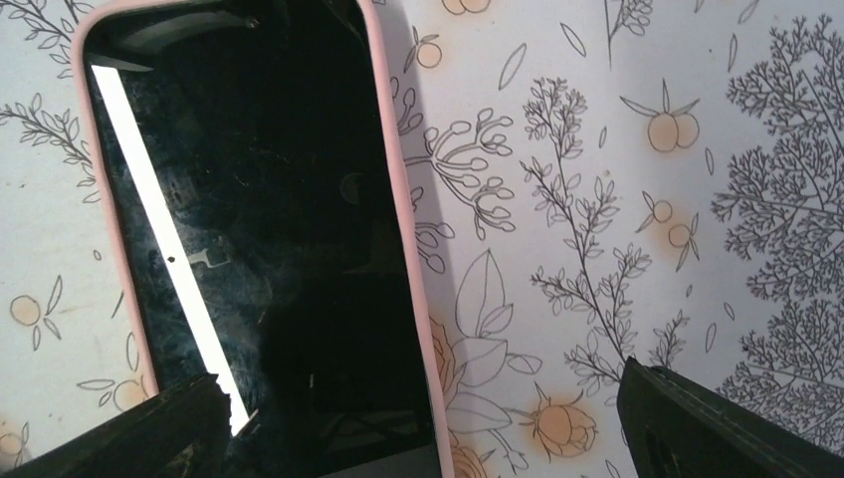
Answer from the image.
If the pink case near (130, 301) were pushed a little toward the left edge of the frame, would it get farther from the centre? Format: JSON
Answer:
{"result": "yes"}
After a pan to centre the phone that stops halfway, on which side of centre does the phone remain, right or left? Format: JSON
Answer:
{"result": "left"}
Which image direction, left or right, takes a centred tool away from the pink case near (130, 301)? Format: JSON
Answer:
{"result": "right"}
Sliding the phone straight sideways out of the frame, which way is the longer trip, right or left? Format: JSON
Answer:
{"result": "right"}
